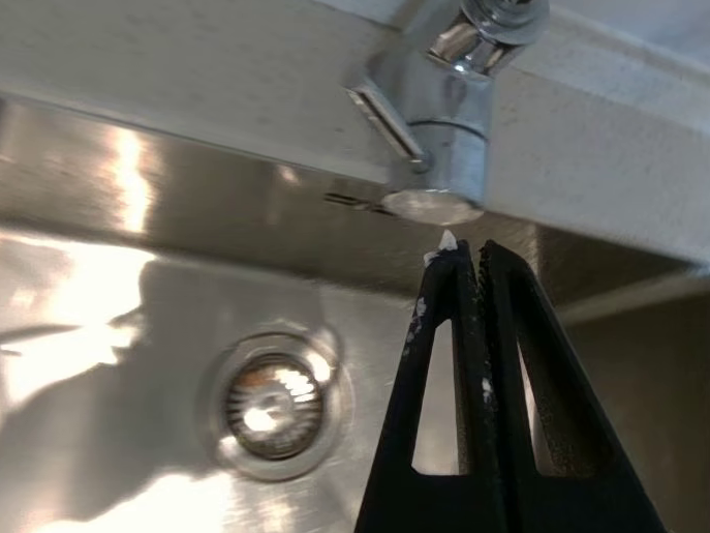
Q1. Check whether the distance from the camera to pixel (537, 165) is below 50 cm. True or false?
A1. True

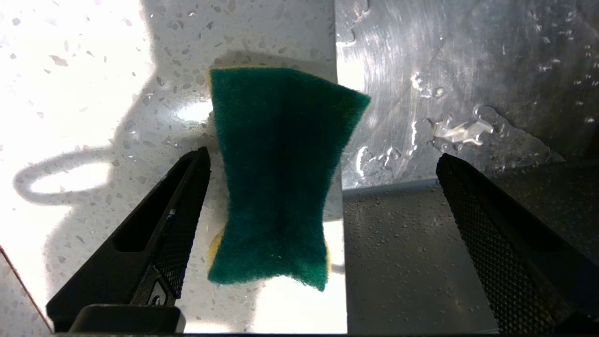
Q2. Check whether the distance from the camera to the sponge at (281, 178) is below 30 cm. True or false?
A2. True

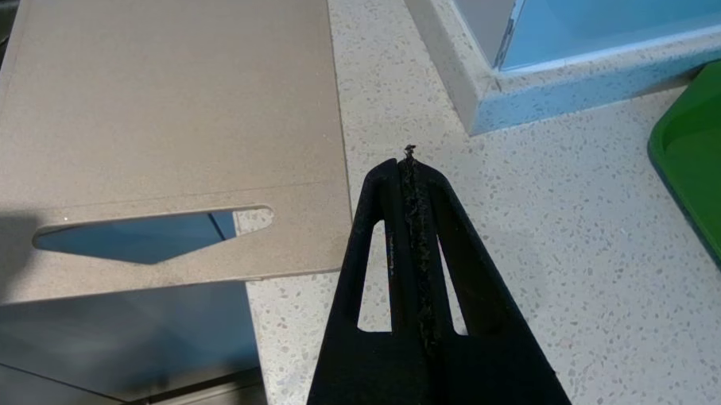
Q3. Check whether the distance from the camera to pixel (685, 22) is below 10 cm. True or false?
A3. False

